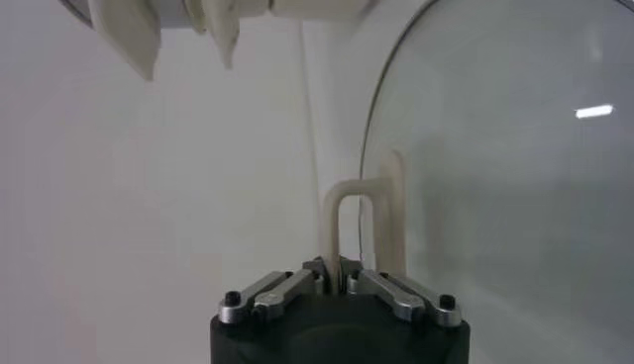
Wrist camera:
From the camera's point of view, how much farther is pixel (75,227) than pixel (575,152)? Use inches. Just the number. 15.8
From the camera's point of view, how much farther is pixel (105,79) than pixel (539,99)? Use inches. Just the number. 14.9
From the camera's point of view, how much farther is pixel (160,230) than pixel (541,130)? Use inches. Just the number. 16.1
Is the gap between the camera and pixel (27,306) smaller than 34 inches? True or false? True.
